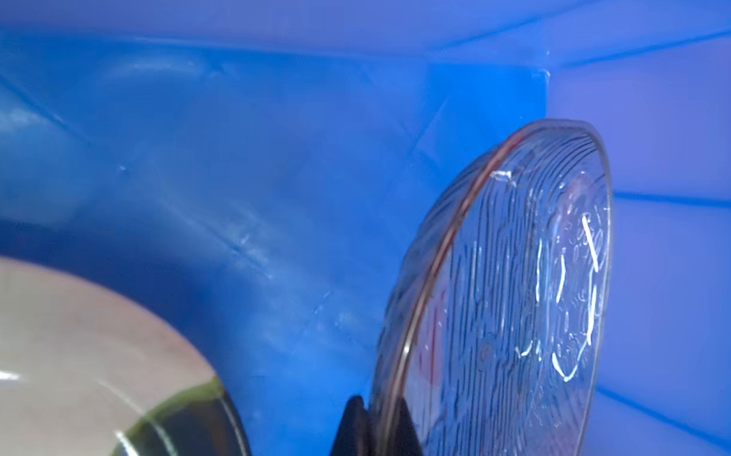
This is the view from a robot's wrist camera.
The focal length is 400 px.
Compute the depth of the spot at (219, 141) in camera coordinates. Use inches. Roughly 4.5 inches from the viewpoint.
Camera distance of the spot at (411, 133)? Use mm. Around 154 millimeters.
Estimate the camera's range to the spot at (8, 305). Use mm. Depth: 81 millimeters.
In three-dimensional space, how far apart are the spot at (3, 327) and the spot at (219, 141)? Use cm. They're about 6.0 centimeters apart.
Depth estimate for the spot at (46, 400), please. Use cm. Estimated at 9.5 centimeters.
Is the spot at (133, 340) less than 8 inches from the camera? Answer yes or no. yes
